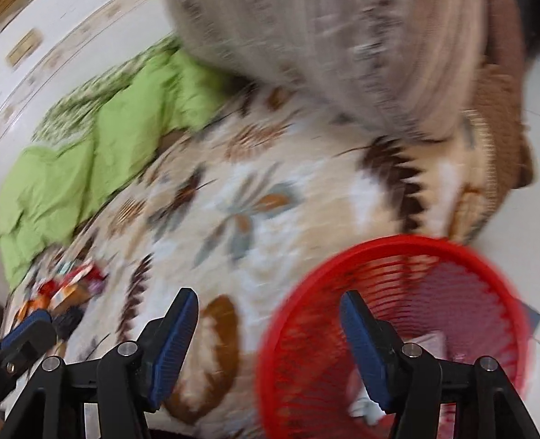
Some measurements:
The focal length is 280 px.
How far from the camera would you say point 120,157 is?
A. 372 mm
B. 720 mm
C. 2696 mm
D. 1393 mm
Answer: B. 720 mm
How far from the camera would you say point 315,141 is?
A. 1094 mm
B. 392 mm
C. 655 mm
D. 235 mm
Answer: B. 392 mm
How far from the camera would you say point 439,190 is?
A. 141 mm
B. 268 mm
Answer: B. 268 mm
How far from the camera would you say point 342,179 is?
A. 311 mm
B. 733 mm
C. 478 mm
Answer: A. 311 mm
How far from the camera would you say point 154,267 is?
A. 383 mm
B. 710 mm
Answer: A. 383 mm
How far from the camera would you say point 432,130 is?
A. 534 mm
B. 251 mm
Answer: B. 251 mm
